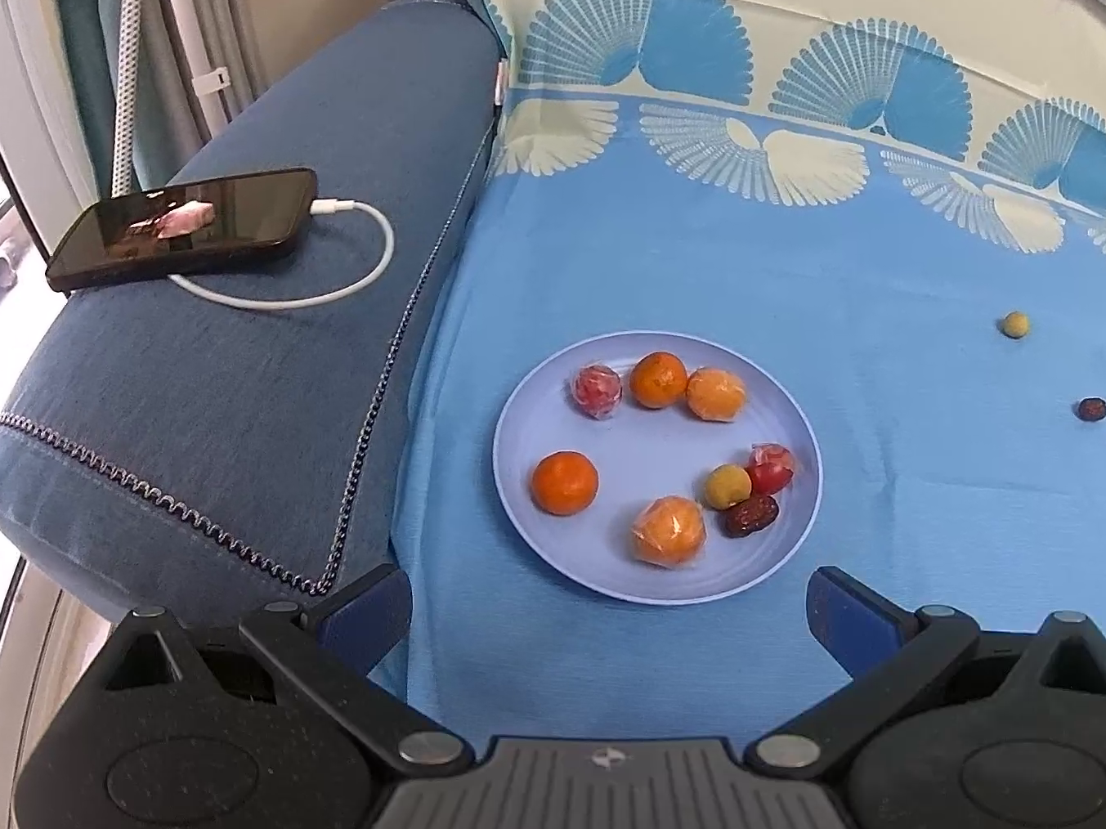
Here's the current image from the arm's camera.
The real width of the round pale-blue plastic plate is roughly 19.8 centimetres.
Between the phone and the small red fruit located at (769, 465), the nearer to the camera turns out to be the phone.
